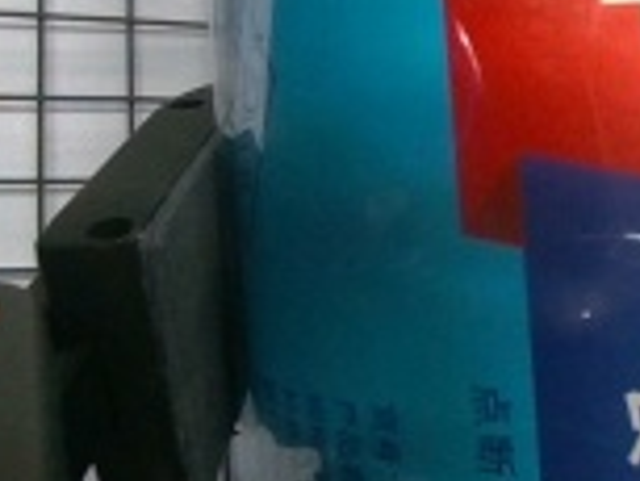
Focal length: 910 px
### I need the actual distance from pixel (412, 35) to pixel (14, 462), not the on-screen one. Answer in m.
0.040

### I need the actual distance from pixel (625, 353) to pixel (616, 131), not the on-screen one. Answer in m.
0.016

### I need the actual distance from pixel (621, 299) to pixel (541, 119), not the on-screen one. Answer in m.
0.014

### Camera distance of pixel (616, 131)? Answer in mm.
62

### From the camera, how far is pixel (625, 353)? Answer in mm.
64

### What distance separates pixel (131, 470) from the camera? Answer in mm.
87

